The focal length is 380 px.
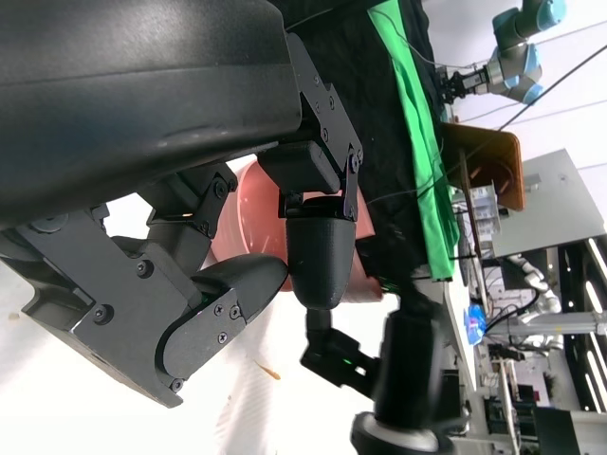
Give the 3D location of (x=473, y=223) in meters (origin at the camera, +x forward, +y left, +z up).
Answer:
(1.076, -0.473, 0.012)

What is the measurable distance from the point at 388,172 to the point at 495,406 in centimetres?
313.3

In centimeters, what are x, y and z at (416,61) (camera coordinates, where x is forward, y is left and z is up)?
(109.7, -31.7, 48.9)

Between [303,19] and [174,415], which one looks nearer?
[174,415]

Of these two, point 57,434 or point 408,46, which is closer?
point 57,434

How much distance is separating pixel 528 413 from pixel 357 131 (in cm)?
321.4

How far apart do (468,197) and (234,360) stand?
919mm

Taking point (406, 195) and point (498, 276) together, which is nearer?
point (406, 195)

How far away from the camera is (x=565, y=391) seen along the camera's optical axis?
3.29 m

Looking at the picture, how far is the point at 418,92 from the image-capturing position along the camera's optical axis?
975 mm

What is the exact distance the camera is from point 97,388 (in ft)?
0.70

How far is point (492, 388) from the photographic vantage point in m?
3.28

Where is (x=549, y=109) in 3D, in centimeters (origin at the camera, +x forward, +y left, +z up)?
(193.8, -125.4, 61.5)

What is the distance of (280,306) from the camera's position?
1.347 feet

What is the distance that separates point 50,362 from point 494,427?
3825mm

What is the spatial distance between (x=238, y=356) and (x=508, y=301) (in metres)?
3.10

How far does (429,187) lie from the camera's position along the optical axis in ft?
3.39

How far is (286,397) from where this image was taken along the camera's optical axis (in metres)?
0.39

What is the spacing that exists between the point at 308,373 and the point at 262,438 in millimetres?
112

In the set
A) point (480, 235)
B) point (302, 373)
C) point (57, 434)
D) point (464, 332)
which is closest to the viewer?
point (57, 434)

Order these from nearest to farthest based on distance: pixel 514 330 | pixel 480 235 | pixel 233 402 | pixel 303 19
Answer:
pixel 233 402 → pixel 303 19 → pixel 480 235 → pixel 514 330

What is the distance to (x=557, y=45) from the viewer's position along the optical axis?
1775 millimetres

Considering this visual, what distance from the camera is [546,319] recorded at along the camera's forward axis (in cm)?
268.0
